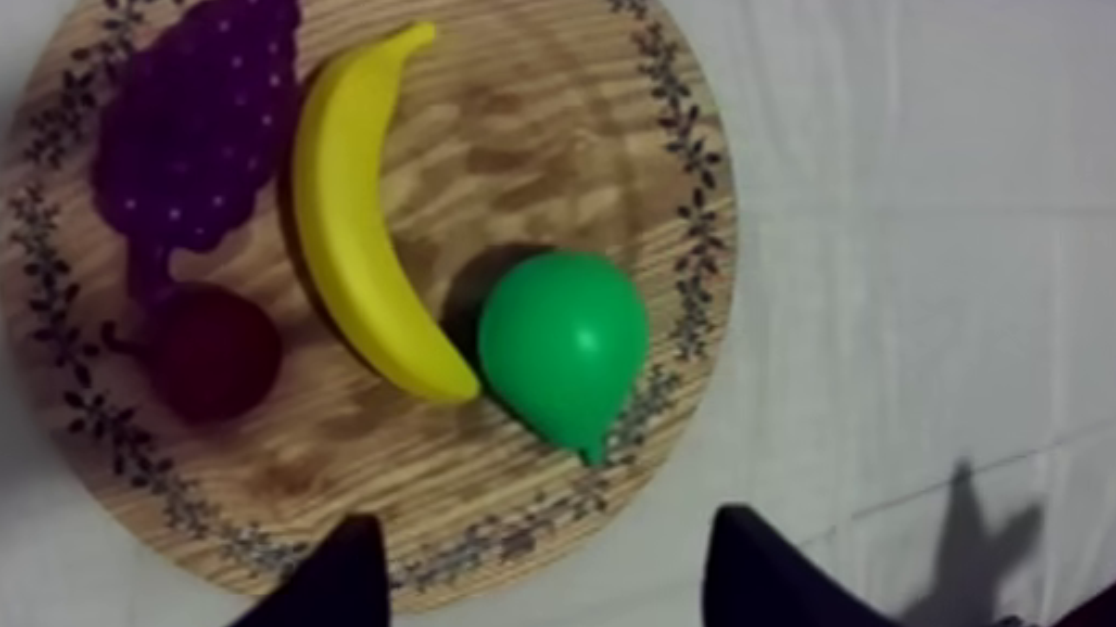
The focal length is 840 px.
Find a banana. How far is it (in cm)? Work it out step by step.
Location: (381, 315)
Endpoints: (356, 47), (398, 385)
Span in pixels = √((398 − 356)² + (385 − 47)²) = 341 px
Real span ≈ 13.4 cm
Depth = focal length × real span / span in pixels = 840 × 13.4 / 341 = 33.0 cm
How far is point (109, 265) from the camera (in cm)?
29.6
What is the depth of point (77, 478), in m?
0.310
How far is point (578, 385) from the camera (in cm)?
32.2
